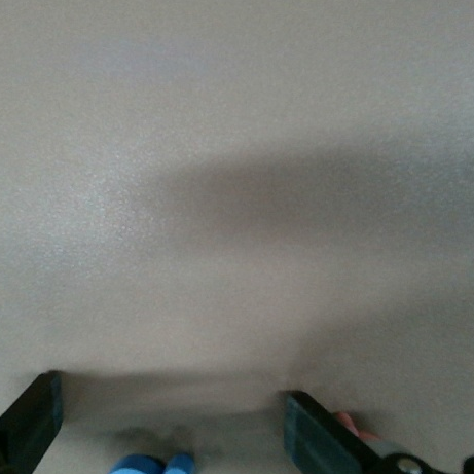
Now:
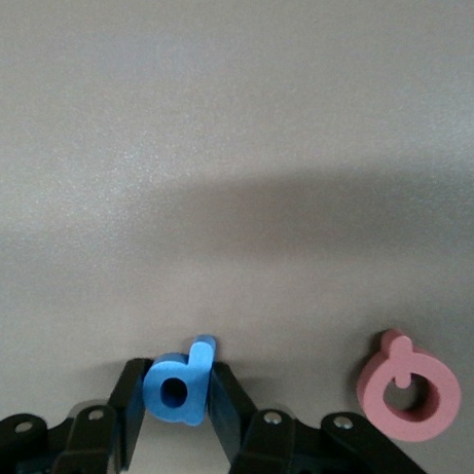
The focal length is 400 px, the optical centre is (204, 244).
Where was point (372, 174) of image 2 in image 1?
[303, 257]
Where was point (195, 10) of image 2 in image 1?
[100, 98]
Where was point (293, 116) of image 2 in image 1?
[213, 202]
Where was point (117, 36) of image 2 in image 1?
[23, 131]
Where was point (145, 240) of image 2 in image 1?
[73, 340]
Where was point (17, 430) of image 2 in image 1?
on the gripper
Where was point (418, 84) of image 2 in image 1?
[343, 159]
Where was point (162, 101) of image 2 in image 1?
[76, 195]
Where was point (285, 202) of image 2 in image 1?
[213, 293]
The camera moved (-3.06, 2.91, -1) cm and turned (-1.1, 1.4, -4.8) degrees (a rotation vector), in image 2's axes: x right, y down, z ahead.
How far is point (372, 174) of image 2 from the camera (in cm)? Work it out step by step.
Match in image 1: (303, 257)
Lens distortion: small
With the camera's turn undone = (303, 257) rotated by (1.1, -1.4, 4.8) degrees = (292, 257)
Shift in y = 257 - 174 = 83 px
Pixels from centre = 257 - 244 = 13 px
Depth = (focal length * move down - pixels from centre * move ahead) / shift = (400 * 2.91 - 13 * (-1)) / 83 = (1164 - (-13)) / 83 = 1177 / 83 = 14.2 cm
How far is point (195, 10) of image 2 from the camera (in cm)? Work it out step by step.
Match in image 1: (100, 98)
Lens distortion: small
With the camera's turn undone = (100, 98) rotated by (1.1, -1.4, 4.8) degrees = (102, 80)
Shift in x = 102 - 195 = -93 px
Pixels from centre = 102 - 204 = -102 px
Depth = (focal length * move right - pixels from centre * move ahead) / shift = (400 * (-3.06) - (-102) * (-1)) / (-93) = (-1224 - 102) / (-93) = -1326 / (-93) = 14.3 cm
